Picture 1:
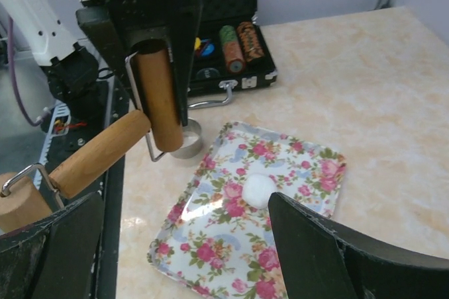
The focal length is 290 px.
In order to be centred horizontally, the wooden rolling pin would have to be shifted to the right.
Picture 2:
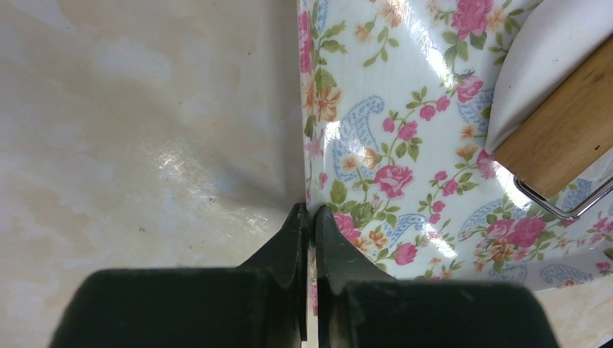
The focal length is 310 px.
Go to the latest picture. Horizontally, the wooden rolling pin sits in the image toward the right.
